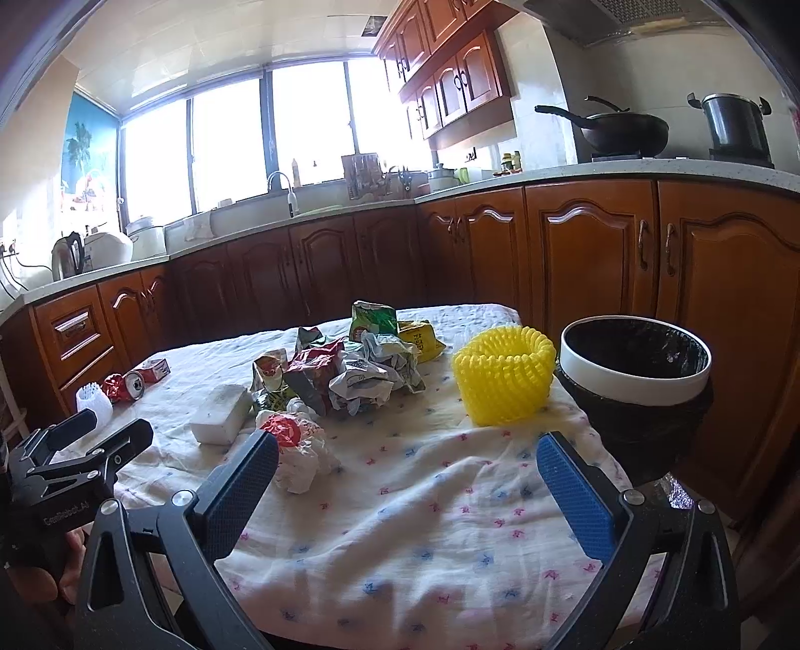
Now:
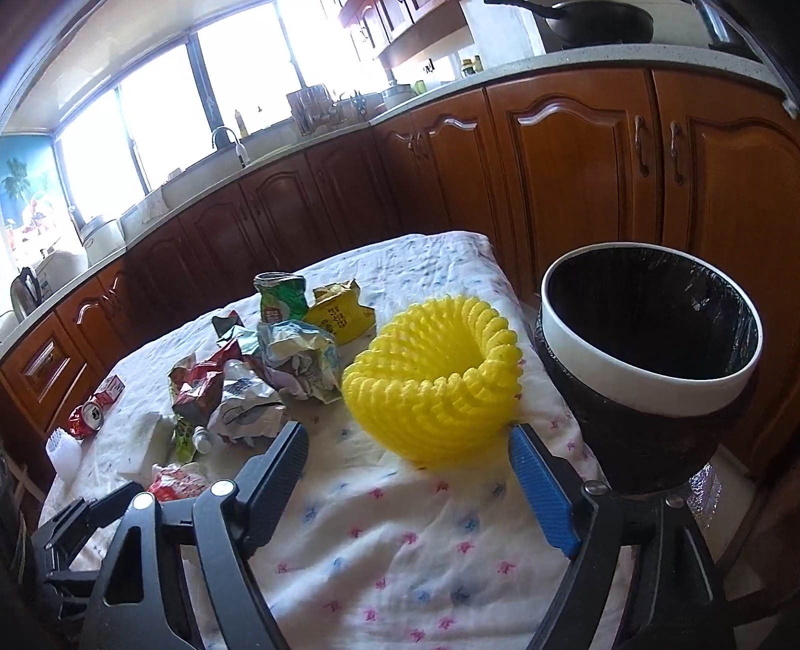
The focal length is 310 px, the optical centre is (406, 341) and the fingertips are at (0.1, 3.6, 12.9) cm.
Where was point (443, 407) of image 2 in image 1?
[519, 370]
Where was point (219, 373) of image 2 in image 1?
[332, 356]
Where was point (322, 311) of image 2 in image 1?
[409, 335]
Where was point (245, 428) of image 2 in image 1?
[364, 391]
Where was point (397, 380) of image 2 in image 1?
[492, 355]
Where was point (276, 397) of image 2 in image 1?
[387, 376]
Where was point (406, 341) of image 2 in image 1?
[491, 344]
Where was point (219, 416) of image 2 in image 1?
[344, 379]
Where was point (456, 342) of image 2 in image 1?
[517, 349]
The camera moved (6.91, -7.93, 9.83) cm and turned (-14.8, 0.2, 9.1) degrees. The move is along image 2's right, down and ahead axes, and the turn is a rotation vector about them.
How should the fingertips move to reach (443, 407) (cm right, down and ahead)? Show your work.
In image 1: (519, 370)
Lens distortion: small
Without the rotation = (519, 370) rotated by (14.8, -0.2, -9.1) degrees = (516, 271)
Shift in y = 271 - 407 = -136 px
Pixels from centre = 271 - 341 = -70 px
Depth = (focal length * move down - pixels from centre * move ahead) / shift = (310 * (-7.93) - (-70) * 9.83) / (-136) = (-2458.3 - (-688.1)) / (-136) = -1770.2 / (-136) = 13.0 cm
Right of the camera = (x - centre x) * depth / focal length = (443 - 406) * 13.0 / 310 = 1.6 cm
Down from the camera = (y - centre y) * depth / focal length = (407 - 341) * 13.0 / 310 = 2.8 cm
Offset = (right, down, depth) - fingertips = (1.6, 2.8, 13.0) - (0.1, 3.6, 12.9) = (1.5, -0.8, 0.1) cm
Between the fingers? yes
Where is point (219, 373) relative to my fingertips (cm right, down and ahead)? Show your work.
In image 1: (332, 356)
Lens distortion: too large to triangulate
Depth by eye: about 21.0 cm
Right of the camera: about -14.7 cm
Down from the camera: about 2.5 cm
Offset = (right, down, depth) - fingertips = (-14.7, 2.5, 21.0) - (0.1, 3.6, 12.9) = (-14.8, -1.1, 8.1) cm
Between the fingers? no
